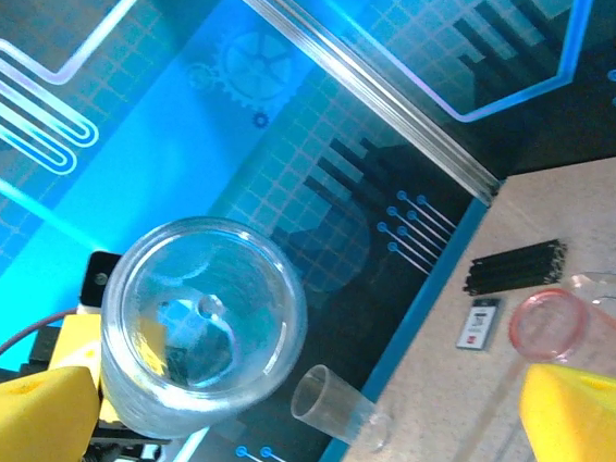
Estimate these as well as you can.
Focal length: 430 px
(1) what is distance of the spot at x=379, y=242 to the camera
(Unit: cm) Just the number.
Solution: 80.0
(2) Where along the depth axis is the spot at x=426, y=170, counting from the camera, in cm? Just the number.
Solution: 83.4
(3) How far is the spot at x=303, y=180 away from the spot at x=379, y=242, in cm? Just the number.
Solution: 18.5
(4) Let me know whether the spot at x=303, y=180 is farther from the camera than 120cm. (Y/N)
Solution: N
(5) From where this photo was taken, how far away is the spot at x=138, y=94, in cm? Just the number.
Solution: 67.5
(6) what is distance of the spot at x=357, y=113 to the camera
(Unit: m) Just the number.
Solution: 0.791
